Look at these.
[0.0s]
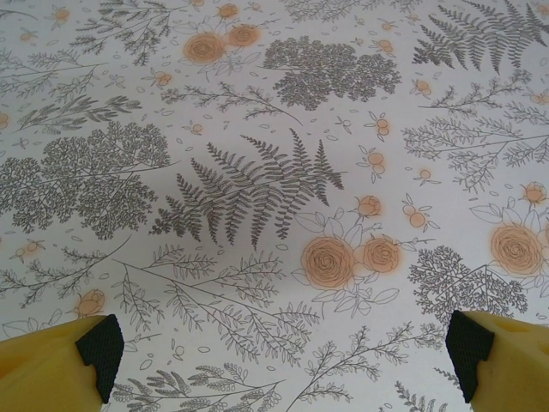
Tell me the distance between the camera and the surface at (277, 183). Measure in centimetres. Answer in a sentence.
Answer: Its depth is about 27.5cm.
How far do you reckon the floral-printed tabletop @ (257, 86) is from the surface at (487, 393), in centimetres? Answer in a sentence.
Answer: I'd say 29.0cm.
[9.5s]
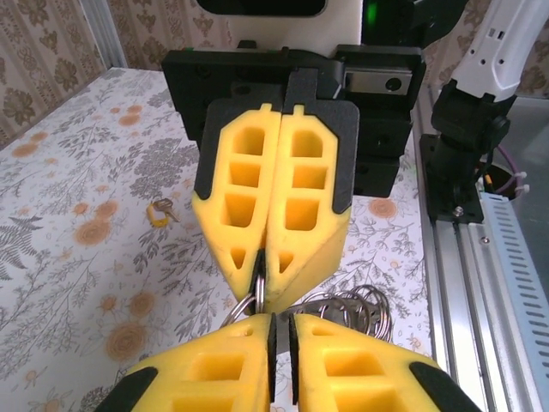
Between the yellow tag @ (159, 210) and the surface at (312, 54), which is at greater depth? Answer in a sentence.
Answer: The yellow tag @ (159, 210) is further away.
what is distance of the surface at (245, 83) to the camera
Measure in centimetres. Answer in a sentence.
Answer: The surface at (245, 83) sits about 12.4cm away.
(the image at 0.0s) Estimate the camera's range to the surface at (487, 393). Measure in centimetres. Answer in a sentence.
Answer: That's 7.7cm.
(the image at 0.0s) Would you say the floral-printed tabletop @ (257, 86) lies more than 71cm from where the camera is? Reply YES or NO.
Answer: NO
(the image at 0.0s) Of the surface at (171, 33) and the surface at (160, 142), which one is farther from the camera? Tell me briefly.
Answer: the surface at (171, 33)
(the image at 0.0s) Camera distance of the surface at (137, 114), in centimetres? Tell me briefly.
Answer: 29.9cm, roughly.
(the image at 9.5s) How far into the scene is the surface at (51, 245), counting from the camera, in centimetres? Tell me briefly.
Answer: Close to 43.3cm.
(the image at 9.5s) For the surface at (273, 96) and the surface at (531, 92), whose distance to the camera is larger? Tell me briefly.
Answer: the surface at (531, 92)
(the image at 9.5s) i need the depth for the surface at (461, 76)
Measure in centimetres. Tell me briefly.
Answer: Around 40.1cm.
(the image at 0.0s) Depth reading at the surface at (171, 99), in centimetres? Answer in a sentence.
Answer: I'd estimate 30.5cm.
